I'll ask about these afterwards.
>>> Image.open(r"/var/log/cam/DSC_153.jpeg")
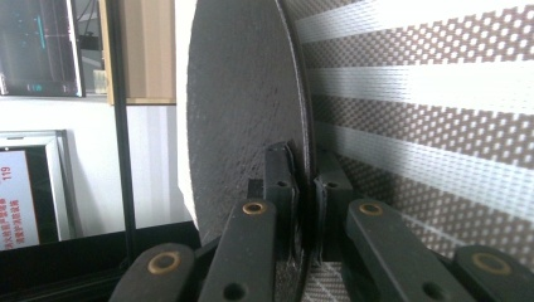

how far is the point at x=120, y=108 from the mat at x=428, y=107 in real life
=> About 1131 mm
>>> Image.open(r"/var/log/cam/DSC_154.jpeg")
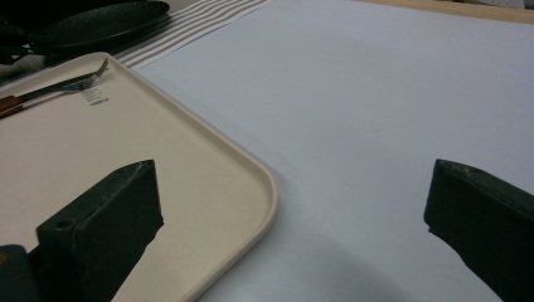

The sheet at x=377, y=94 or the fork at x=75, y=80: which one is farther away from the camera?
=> The fork
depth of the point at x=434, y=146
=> About 187 mm
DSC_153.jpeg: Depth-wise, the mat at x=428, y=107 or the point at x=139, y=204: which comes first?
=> The mat at x=428, y=107
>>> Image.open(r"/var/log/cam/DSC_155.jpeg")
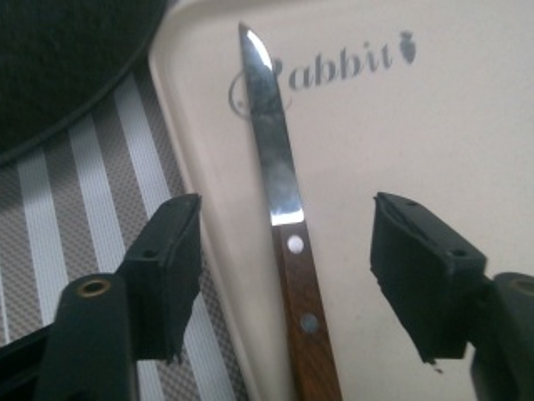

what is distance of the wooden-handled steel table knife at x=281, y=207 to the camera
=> About 143 mm
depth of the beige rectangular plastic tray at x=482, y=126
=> About 173 mm
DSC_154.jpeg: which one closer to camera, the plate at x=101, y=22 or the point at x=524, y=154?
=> The point at x=524, y=154
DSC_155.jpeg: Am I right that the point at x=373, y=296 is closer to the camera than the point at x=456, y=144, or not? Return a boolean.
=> True
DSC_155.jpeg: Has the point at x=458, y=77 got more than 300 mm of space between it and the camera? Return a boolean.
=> False
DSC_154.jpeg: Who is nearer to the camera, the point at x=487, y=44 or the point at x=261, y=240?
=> The point at x=261, y=240
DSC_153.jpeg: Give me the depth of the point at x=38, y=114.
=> About 1072 mm
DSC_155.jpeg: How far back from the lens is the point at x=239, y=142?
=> About 157 mm
